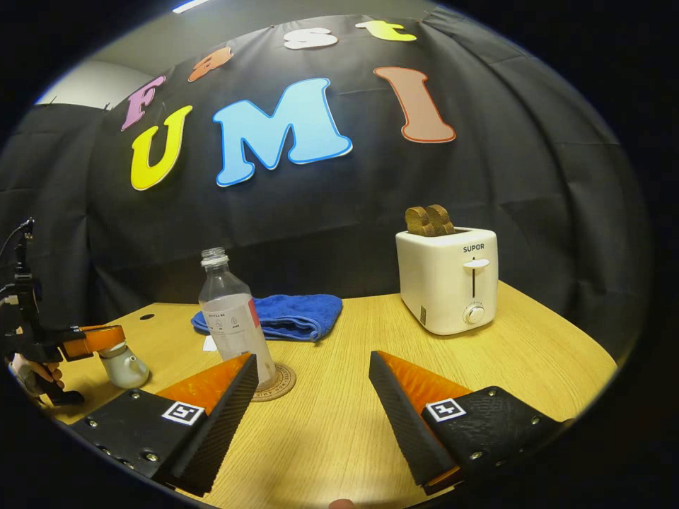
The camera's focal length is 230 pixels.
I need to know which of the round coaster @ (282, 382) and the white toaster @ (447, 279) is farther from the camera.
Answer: white toaster
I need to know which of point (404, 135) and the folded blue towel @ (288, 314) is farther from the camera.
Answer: point (404, 135)
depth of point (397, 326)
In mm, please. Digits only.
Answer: 353
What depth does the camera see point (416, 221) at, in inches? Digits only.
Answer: 13.9
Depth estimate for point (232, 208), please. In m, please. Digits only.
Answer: 0.490
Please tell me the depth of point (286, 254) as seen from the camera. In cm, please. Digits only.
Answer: 50.6
